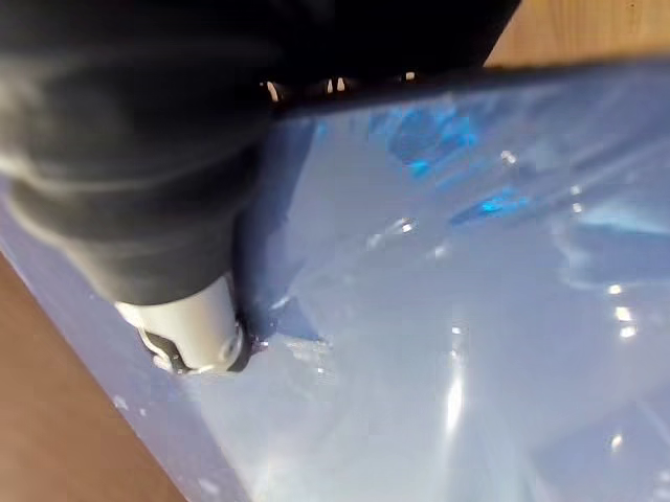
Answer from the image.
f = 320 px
Depth of the spot at pixel 515,416 minus depth of the spot at pixel 645,104 (inches)? Answer: 1.6 inches.
What depth would a depth sensor at the camera report for the spot at pixel 439,90 (inches)? Answer: 2.8 inches.
Could you check if the spot at pixel 197,209 is closer to the camera than 2 inches? Answer: No.
Looking at this photo, what's the depth of the spot at pixel 112,180 (inches)? Answer: 2.8 inches.
Can you tell how far the spot at pixel 558,387 is from the camera (inches)? Answer: 4.7 inches.
depth from camera for the spot at pixel 645,380
I need it in inches. Answer: 4.1 inches.
